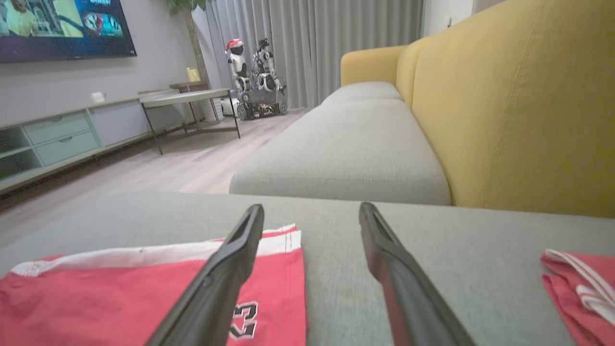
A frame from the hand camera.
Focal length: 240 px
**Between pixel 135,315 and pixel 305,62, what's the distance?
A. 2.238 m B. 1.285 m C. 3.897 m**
C. 3.897 m

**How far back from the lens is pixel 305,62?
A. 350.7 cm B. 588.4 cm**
A. 350.7 cm

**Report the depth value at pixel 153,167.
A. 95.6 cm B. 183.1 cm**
B. 183.1 cm

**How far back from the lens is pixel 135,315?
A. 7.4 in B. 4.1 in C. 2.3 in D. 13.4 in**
A. 7.4 in

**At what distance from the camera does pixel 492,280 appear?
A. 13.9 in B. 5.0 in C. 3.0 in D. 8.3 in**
D. 8.3 in

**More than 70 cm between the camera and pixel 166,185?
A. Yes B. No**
A. Yes

